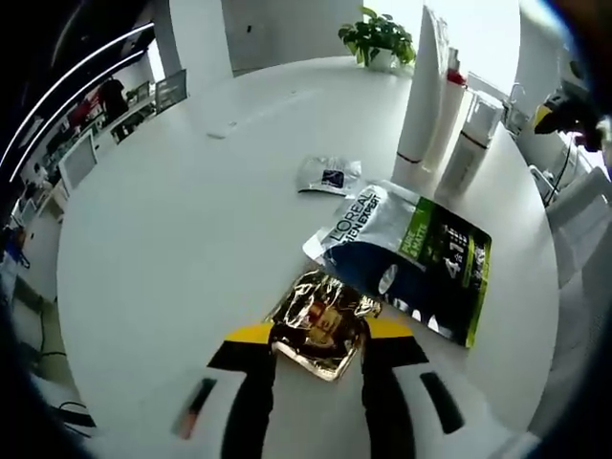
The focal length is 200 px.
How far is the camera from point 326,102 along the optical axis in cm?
35.5

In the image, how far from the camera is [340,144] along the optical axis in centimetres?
24.7

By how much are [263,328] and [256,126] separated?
1.016 feet

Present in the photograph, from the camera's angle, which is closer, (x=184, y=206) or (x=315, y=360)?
(x=315, y=360)

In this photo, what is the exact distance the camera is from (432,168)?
0.687 feet

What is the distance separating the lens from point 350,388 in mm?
96

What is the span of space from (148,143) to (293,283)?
0.511 m

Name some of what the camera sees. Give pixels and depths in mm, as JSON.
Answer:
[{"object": "red-collared pump bottle", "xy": [447, 109], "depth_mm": 131}, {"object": "tall tube", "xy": [421, 92], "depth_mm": 115}, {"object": "small silver sachet", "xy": [329, 176], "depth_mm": 205}, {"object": "crinkled gold sachet", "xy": [320, 323], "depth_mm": 122}, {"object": "shorter bottle", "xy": [470, 142], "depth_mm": 114}, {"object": "round white table", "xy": [153, 249], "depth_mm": 166}]

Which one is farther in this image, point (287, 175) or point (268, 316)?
point (287, 175)

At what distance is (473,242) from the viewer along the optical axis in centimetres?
14.6

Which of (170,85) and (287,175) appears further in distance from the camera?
(170,85)

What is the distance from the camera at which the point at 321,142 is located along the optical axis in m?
0.253

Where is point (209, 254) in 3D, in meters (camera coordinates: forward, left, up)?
(0.160, 0.087, -0.022)

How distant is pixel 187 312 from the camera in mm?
129

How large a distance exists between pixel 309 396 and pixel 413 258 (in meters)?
0.125

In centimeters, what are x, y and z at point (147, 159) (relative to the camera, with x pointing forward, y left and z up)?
(29.5, 33.1, 14.4)

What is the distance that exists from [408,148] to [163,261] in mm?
258

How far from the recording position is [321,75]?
572 millimetres
